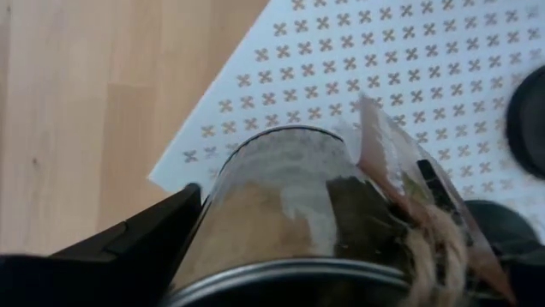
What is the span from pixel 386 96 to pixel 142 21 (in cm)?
24.1

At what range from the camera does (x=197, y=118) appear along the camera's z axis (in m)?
0.14

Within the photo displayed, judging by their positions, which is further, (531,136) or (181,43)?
(181,43)

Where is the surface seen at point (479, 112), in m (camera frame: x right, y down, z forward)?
(0.113, -0.022, 0.151)

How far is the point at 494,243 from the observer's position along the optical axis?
67 millimetres

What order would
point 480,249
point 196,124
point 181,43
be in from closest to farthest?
point 480,249 < point 196,124 < point 181,43

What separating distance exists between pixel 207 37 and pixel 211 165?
0.18m

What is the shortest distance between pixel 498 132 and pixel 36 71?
37.6cm

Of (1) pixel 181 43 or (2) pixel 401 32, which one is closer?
(2) pixel 401 32

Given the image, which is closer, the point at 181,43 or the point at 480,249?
the point at 480,249

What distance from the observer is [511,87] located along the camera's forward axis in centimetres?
15.0

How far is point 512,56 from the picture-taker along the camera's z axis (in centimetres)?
14.9

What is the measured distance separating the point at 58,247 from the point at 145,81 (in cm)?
19.0

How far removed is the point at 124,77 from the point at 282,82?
0.652 feet

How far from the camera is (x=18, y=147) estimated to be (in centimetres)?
27.0

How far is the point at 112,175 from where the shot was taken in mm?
276

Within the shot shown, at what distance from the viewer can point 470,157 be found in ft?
0.50

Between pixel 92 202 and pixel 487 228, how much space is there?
0.32 m

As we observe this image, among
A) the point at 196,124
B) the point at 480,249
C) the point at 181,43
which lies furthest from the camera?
the point at 181,43

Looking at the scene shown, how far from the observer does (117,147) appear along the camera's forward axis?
10.80 inches

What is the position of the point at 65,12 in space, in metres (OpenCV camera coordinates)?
(-0.198, -0.135, 0.262)

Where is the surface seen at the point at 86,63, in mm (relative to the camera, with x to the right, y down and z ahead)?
(-180, -87, 267)

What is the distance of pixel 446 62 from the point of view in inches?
5.82
